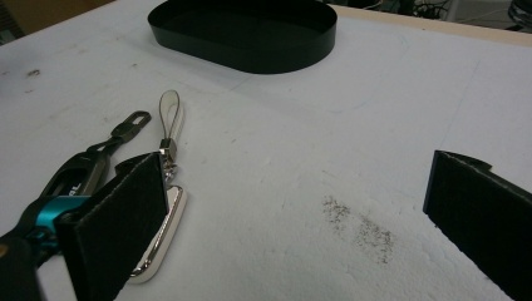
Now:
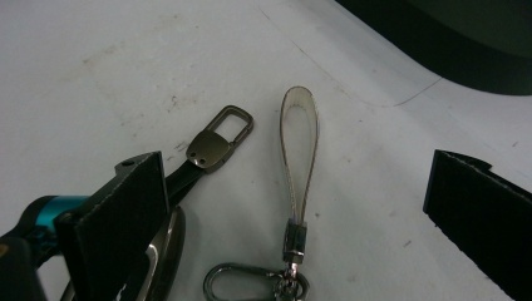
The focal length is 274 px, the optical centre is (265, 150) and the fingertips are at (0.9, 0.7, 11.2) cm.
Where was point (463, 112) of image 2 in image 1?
[265, 84]
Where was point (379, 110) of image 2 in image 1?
[220, 94]
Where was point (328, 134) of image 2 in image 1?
[192, 111]
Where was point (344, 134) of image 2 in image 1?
[201, 108]
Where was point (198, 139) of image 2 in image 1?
[118, 127]
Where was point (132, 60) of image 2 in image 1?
[80, 109]
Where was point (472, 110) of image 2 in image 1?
[270, 82]
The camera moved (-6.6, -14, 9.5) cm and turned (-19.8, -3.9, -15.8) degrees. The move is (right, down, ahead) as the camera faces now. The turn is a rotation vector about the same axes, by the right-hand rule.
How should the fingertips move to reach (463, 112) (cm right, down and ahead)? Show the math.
Same point in image 1: (265, 84)
Lens distortion: small
Corrected for the turn = (265, 84) rotated by (19.8, 3.9, 15.8) degrees = (321, -24)
Disparity in x = 321 − 463 = -142 px
Pixels from centre = 321 − 265 = 56 px
Depth = (focal length × move right − pixels from centre × move ahead) / disparity = (274 × (-6.6) − 56 × 9.5) / (-142) = (-1808.4 − 532) / (-142) = -2340.4 / (-142) = 16.5 cm
Right of the camera ≈ 12.1 cm
Down from the camera ≈ -2.3 cm
Offset = (right, down, depth) − fingertips = (12.1, -2.3, 16.5) − (0.9, 0.7, 11.2) = (11.2, -3.0, 5.3) cm
Between the fingers? no
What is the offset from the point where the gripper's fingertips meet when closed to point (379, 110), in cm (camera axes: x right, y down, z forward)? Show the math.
Same point in image 1: (220, 94)
Lens distortion: small
Corrected for the turn = (220, 94) rotated by (19.8, 3.9, 15.8) degrees = (267, -25)
Disparity in y = -25 − 110 = -135 px
Pixels from centre = -25 − 150 = -175 px
Depth = (focal length × move down − pixels from centre × move ahead) / disparity = (274 × (-14) − (-175) × 9.5) / (-135) = (-3836 − (-1662.5)) / (-135) = -2173.5 / (-135) = 16.1 cm
Right of the camera = (x − centre x) × depth / focal length = (379 − 265) × 16.1 / 274 = 6.7 cm
Down from the camera = (y − centre y) × depth / focal length = (110 − 150) × 16.1 / 274 = -2.4 cm
Offset = (right, down, depth) − fingertips = (6.7, -2.4, 16.1) − (0.9, 0.7, 11.2) = (5.8, -3.1, 4.9) cm
Between the fingers? no
